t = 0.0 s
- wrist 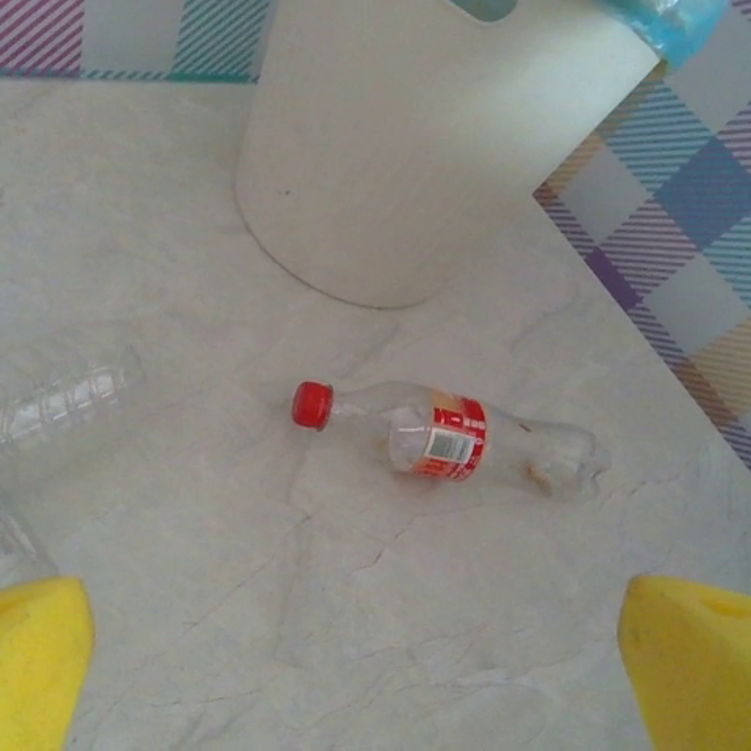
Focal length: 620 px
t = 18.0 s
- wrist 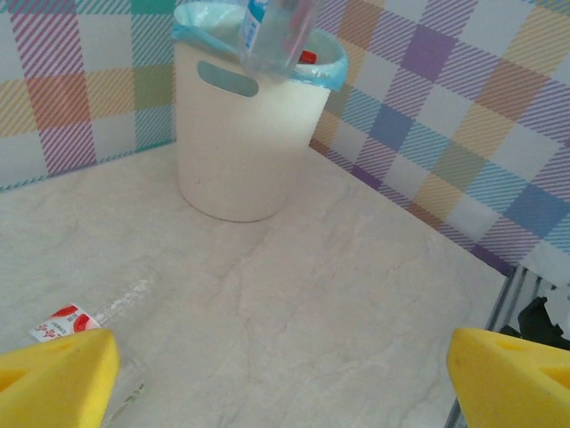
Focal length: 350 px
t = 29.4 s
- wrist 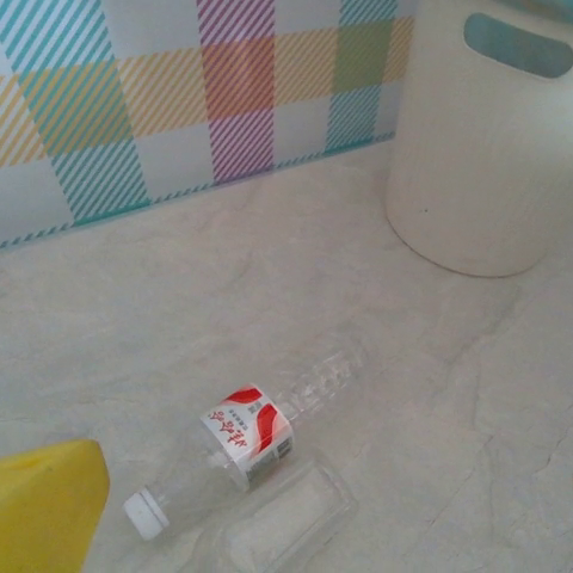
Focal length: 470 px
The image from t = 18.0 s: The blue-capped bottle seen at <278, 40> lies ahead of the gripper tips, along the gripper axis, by 380mm.
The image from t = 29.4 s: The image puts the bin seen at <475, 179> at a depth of 448mm.
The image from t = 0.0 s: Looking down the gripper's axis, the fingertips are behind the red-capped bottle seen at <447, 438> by 282mm.
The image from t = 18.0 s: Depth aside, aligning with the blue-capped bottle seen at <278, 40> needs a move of 2mm to the left and 77mm up.
